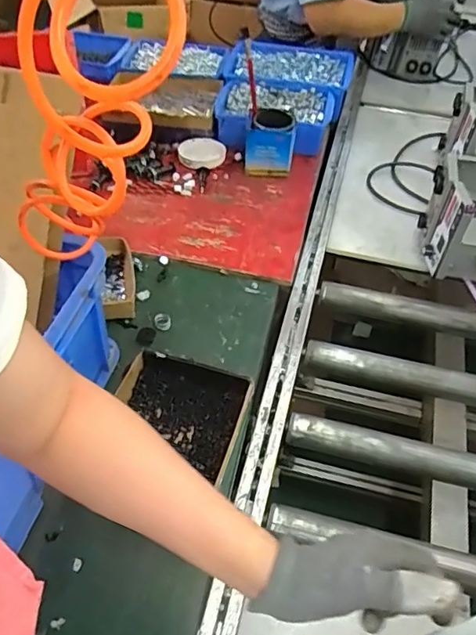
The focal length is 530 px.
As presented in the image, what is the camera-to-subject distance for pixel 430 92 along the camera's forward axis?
59.21 inches

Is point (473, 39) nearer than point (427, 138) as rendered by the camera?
No

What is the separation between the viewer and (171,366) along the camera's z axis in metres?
0.763

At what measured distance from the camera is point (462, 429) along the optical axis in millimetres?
1102

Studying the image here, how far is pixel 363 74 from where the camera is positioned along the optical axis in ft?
5.308

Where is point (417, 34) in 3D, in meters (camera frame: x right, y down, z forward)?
(0.453, -0.713, 1.421)

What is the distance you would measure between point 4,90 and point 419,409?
92.6 centimetres

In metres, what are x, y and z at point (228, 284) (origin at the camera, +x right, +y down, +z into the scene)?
(-0.016, -0.056, 0.934)

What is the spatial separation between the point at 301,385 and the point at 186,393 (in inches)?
17.70

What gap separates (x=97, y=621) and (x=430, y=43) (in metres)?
1.501

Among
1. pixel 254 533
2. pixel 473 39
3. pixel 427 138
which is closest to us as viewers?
pixel 254 533

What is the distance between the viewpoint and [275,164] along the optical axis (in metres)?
1.110

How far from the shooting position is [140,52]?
136.3 cm

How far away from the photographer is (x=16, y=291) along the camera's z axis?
32.8 cm

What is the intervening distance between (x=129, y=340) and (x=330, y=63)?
0.906 m

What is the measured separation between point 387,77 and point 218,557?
1.493 metres

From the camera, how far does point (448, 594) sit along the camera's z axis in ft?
1.041

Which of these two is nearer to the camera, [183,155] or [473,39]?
[183,155]

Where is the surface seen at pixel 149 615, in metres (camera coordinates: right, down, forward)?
(-0.099, 0.333, 0.569)

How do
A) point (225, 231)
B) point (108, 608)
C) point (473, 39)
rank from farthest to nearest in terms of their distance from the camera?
point (473, 39)
point (225, 231)
point (108, 608)

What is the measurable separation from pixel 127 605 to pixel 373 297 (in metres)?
0.643

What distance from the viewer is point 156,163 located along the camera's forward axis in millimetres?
1125

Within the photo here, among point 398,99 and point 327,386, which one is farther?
point 398,99
